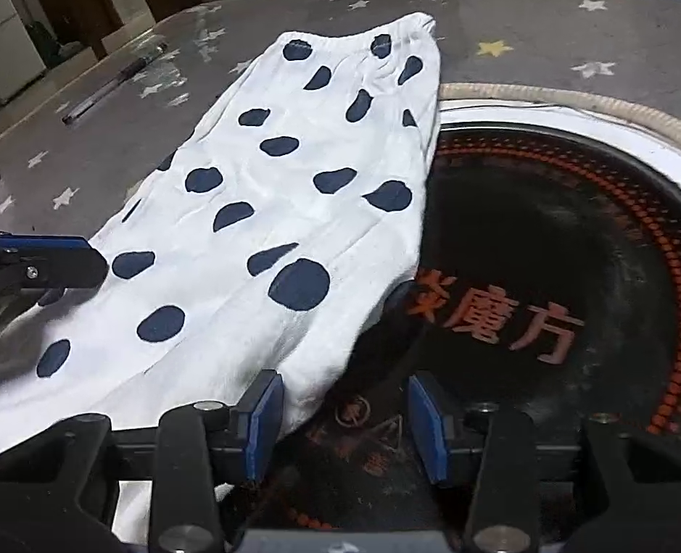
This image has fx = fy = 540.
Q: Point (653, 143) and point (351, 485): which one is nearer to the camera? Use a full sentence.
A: Between point (653, 143) and point (351, 485), the one that comes first in depth is point (351, 485).
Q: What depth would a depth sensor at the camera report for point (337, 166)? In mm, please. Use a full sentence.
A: The z-distance from the camera to point (337, 166) is 258 mm.
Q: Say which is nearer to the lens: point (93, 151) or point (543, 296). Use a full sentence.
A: Between point (93, 151) and point (543, 296), the lens is nearest to point (543, 296).
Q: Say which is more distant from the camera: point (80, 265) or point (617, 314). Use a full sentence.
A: Looking at point (80, 265) and point (617, 314), the one further back is point (80, 265).
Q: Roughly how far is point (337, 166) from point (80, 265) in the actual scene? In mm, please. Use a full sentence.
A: Going straight from point (337, 166) to point (80, 265) covers 132 mm.
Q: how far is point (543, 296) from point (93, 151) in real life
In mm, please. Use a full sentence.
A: From point (93, 151) to point (543, 296) it is 367 mm.
